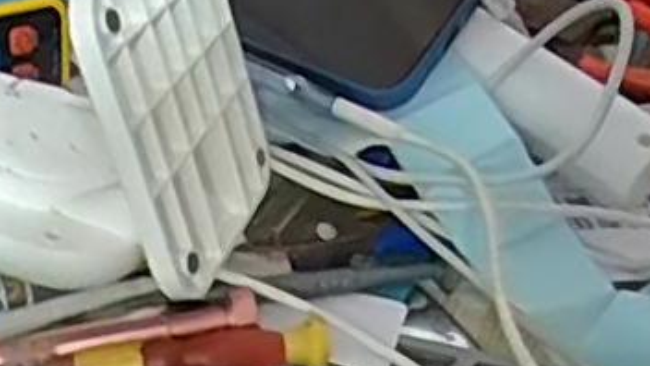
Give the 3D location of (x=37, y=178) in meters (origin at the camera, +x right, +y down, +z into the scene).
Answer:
(-0.089, -0.002, 0.333)

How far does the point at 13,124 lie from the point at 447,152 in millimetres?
147

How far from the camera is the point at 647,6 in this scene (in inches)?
19.25

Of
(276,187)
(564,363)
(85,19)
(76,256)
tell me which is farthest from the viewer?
(276,187)

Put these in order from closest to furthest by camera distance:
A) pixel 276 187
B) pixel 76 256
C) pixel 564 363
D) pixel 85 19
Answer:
1. pixel 85 19
2. pixel 76 256
3. pixel 564 363
4. pixel 276 187

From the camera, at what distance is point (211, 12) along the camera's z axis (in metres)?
0.358

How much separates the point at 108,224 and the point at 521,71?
0.599ft

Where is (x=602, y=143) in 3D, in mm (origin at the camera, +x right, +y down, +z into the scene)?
(99, -14, 405)

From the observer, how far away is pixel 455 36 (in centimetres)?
43.3

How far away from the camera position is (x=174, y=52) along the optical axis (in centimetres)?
32.8

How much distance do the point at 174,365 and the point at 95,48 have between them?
102 millimetres

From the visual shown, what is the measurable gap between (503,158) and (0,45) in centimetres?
19.1

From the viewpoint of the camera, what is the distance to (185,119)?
0.330 meters

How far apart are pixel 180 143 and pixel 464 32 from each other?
0.155 metres

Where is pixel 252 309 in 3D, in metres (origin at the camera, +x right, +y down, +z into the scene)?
(-0.023, 0.040, 0.344)

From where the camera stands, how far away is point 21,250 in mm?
317

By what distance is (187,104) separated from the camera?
0.335m

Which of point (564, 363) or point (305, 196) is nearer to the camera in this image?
point (564, 363)

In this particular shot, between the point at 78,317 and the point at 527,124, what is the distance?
0.607ft

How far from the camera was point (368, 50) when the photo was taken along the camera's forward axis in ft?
1.575

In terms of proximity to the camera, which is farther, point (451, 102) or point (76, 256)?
point (451, 102)

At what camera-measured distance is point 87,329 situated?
0.338 m

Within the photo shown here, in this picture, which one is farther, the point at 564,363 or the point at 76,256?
the point at 564,363
